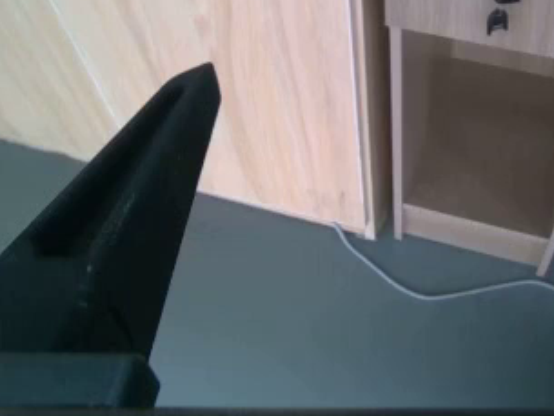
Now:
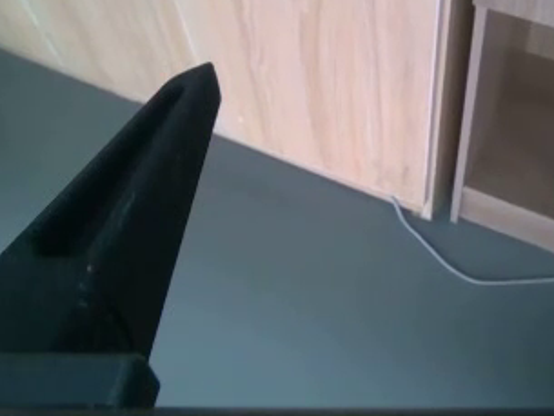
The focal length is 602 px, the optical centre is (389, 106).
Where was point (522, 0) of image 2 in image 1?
[434, 18]
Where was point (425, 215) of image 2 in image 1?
[369, 236]
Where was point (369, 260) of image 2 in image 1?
[316, 290]
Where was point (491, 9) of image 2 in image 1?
[405, 29]
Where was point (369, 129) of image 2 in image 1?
[299, 159]
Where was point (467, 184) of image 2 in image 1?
[406, 201]
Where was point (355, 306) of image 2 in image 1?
[305, 340]
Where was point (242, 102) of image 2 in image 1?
hidden
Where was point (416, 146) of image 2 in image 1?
[349, 170]
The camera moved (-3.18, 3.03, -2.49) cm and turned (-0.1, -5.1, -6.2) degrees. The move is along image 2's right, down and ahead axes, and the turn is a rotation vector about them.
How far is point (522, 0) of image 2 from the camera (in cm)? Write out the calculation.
Match in image 1: (434, 18)
Lens distortion: small
With the camera's turn undone = (434, 18) rotated by (0.1, 5.1, 6.2) degrees = (498, 24)
Parallax in x = 498 - 522 = -24 px
Pixels from centre = 498 - 389 = 109 px
Depth = (focal length * move right - pixels from centre * move ahead) / parallax = (602 * (-3.18) - 109 * (-2.49)) / (-24) = (-1914.36 - (-271.41)) / (-24) = -1642.95 / (-24) = 68.5 cm
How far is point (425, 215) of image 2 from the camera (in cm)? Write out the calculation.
Match in image 1: (369, 236)
Lens distortion: small
With the camera's turn undone = (369, 236) rotated by (0.1, 5.1, 6.2) degrees = (409, 235)
Parallax in y = 235 - 215 = 20 px
Pixels from centre = 235 - 106 = 129 px
Depth = (focal length * move down - pixels from centre * move ahead) / parallax = (602 * 3.03 - 129 * (-2.49)) / 20 = (1824.06 - (-321.21)) / 20 = 2145.27 / 20 = 107.3 cm
